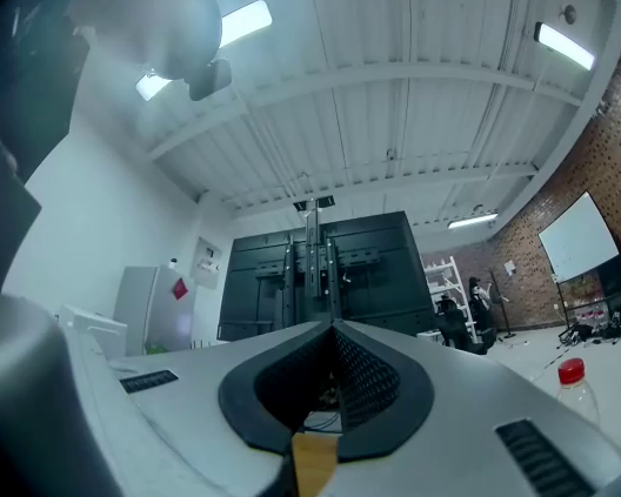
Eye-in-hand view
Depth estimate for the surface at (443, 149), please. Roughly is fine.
The surface at (443, 149) sits about 1.89 meters away.
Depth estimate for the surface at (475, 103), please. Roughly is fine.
The surface at (475, 103) sits about 1.19 meters away.
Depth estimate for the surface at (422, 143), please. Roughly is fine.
The surface at (422, 143) sits about 1.86 meters away.
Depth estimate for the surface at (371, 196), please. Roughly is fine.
The surface at (371, 196) sits about 2.88 meters away.
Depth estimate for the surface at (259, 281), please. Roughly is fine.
The surface at (259, 281) sits about 1.12 meters away.
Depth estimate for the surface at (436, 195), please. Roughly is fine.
The surface at (436, 195) sits about 2.81 meters away.
